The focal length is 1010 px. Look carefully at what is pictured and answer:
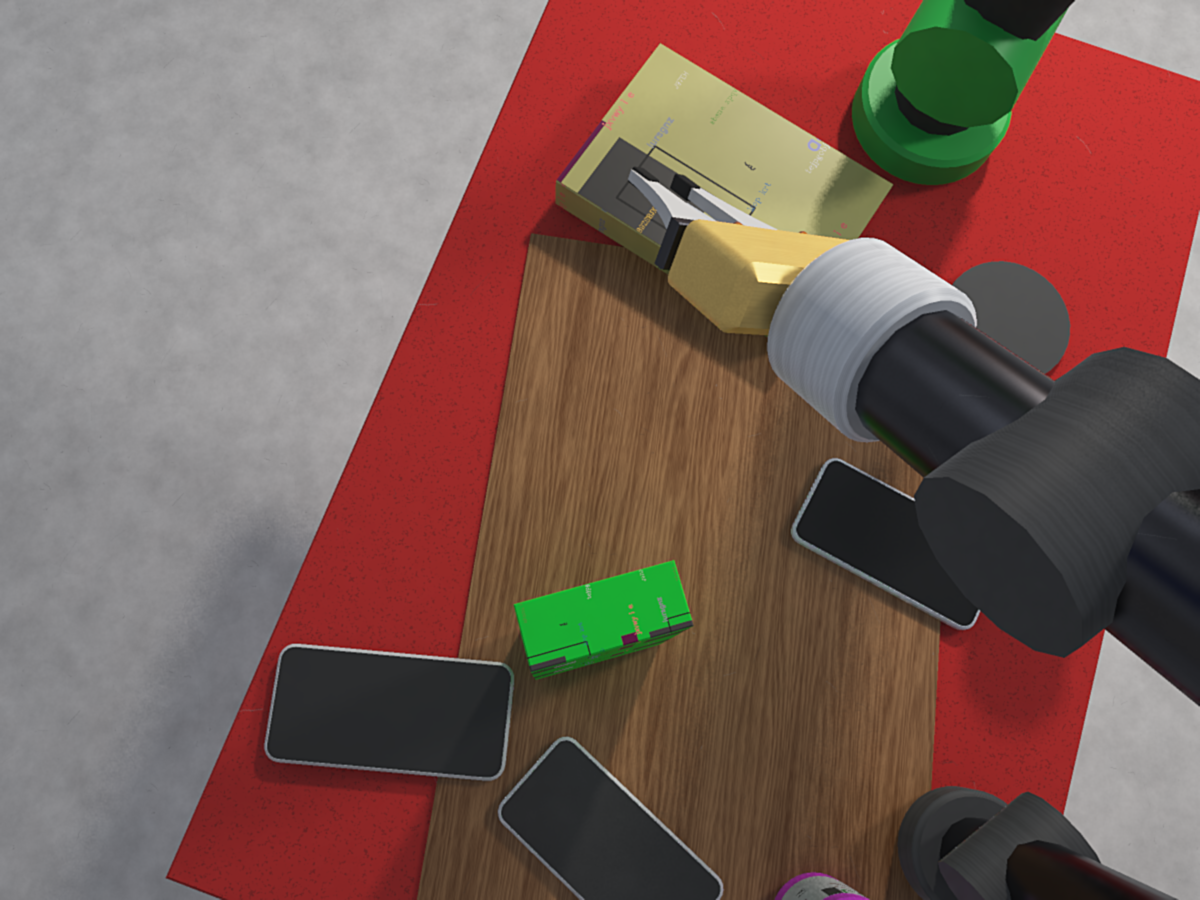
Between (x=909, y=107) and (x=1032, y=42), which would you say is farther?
(x=909, y=107)

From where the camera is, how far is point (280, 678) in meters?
0.68

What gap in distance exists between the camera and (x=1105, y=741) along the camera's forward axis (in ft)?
5.02

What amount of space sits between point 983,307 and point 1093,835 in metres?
1.08

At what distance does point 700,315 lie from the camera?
0.76 metres

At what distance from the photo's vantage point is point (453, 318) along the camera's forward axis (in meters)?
0.76

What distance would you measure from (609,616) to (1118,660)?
1.32 metres

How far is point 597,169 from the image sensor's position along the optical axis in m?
0.75

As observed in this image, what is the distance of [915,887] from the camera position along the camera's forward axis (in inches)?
25.89

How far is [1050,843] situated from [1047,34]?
0.51 m

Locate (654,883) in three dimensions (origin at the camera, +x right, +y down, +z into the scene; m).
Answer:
(0.035, 0.281, 0.656)

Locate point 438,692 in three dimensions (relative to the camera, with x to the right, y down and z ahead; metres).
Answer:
(-0.108, 0.163, 0.679)

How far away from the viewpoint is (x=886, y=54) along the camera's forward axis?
788mm

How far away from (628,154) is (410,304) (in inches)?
37.51

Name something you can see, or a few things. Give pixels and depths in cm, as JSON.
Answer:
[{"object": "book", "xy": [716, 156], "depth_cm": 75.7}, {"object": "phone", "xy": [878, 541], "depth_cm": 71.9}]

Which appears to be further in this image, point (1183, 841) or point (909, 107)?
point (1183, 841)

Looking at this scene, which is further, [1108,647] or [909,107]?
[1108,647]

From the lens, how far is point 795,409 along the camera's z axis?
0.75 m
